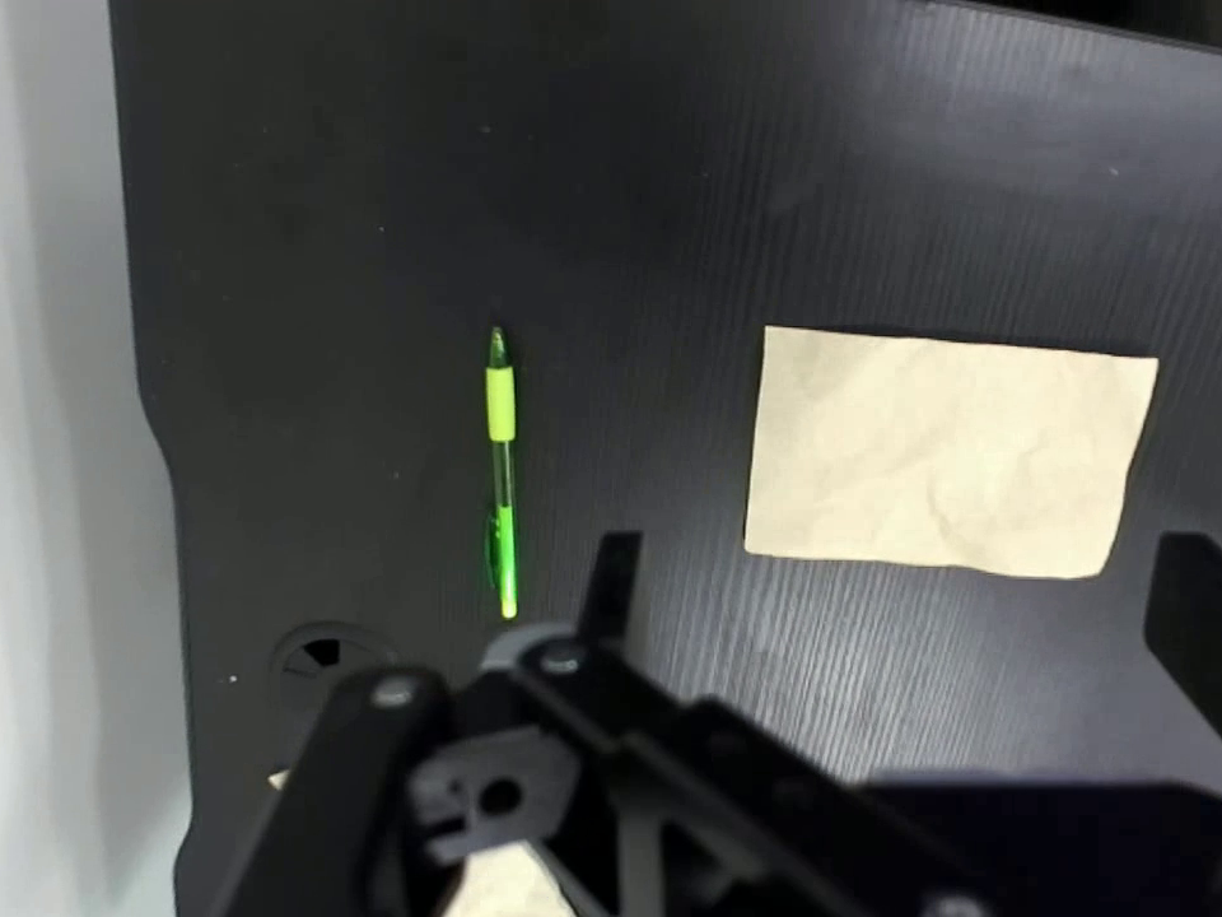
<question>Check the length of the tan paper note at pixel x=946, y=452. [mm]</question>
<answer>About 169 millimetres.</answer>
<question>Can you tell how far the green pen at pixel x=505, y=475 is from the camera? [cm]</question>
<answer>Around 42.3 centimetres.</answer>
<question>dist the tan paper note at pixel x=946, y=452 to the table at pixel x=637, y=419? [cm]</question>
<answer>My estimate is 13.9 centimetres.</answer>
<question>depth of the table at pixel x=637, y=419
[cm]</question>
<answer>Somewhere near 41.4 centimetres.</answer>
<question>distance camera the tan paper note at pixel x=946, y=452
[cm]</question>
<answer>It's about 41.8 centimetres away.</answer>
